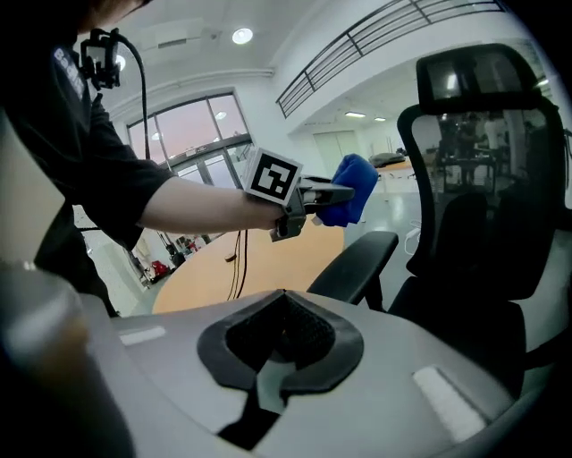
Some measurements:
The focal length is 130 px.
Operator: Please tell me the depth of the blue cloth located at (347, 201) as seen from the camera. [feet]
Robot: 0.8 ft
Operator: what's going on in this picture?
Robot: a person in a dark top with a device on their arm is holding out something blue over a round wooden table, next to a black mesh office chair.
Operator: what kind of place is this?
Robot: it's a bright indoor space like an office or lab, with white walls and big windows.
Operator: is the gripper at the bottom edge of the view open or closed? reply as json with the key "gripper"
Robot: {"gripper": "open"}
